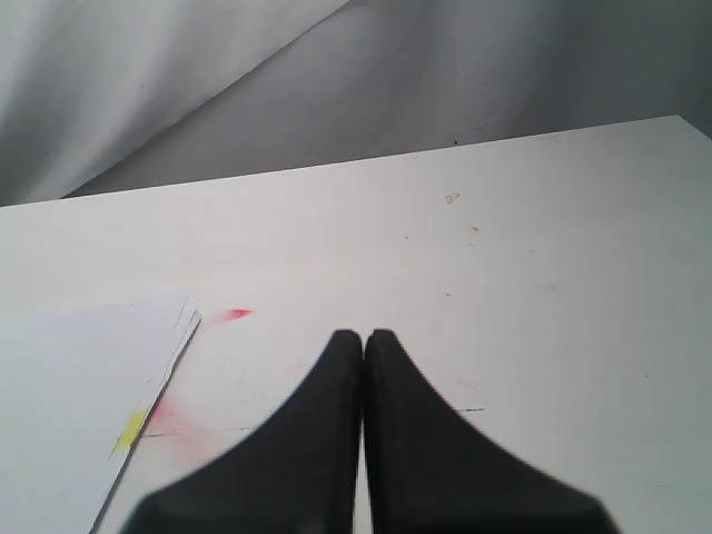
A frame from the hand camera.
From the hand's current position, the paper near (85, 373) is to the left.
Depth-wise, along the approach, the paper lies in front of the fingers by 26 centimetres.
